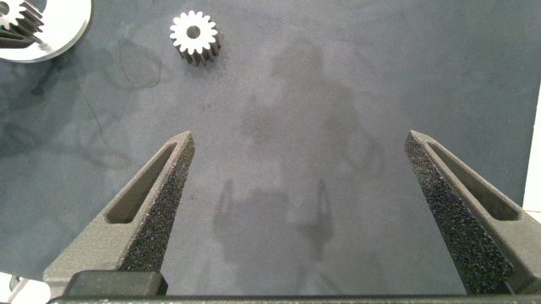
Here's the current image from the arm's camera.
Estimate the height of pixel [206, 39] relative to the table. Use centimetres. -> Approximately 2.9 cm.
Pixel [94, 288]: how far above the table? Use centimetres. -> Approximately 24.4 cm.
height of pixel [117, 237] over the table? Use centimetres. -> Approximately 23.3 cm.
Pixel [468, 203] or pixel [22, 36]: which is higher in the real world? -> Pixel [468, 203].
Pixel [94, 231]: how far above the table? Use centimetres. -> Approximately 23.1 cm.
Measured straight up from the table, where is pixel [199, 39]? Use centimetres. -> Approximately 2.9 cm.
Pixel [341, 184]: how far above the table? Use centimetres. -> Approximately 0.0 cm.
